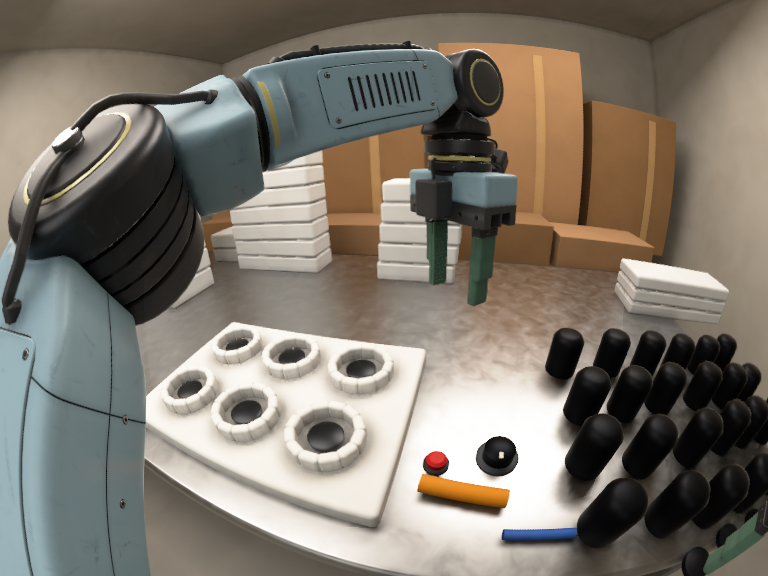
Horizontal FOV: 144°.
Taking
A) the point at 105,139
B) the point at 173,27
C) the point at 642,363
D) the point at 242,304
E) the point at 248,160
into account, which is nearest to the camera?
the point at 105,139

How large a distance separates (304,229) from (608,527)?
147.4 centimetres

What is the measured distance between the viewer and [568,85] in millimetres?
1545

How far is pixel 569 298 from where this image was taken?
110.8 centimetres

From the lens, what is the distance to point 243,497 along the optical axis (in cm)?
44.0

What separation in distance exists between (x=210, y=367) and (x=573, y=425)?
926mm

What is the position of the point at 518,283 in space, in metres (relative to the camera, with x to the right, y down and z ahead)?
(0.597, -0.020, 1.267)

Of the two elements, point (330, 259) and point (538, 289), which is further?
point (330, 259)

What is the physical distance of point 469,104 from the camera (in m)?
0.222

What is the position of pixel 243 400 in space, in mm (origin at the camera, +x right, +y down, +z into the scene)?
(-322, 258, 618)

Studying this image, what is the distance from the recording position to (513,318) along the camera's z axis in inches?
39.45

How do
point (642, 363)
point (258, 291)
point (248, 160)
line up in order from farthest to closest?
point (258, 291) → point (642, 363) → point (248, 160)

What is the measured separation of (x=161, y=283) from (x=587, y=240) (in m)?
1.928

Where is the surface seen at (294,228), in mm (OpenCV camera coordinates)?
(-429, -285, 1403)

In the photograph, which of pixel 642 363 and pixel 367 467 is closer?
pixel 367 467

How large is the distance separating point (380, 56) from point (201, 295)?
1454mm

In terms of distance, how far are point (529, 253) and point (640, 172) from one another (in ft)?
4.410

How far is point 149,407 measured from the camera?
0.561 meters

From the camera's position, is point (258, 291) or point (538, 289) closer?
point (538, 289)

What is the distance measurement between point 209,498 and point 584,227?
2.339 m

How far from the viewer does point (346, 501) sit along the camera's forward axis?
15.91 inches

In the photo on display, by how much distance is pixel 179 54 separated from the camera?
2.184 m

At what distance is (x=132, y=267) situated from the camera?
101 millimetres
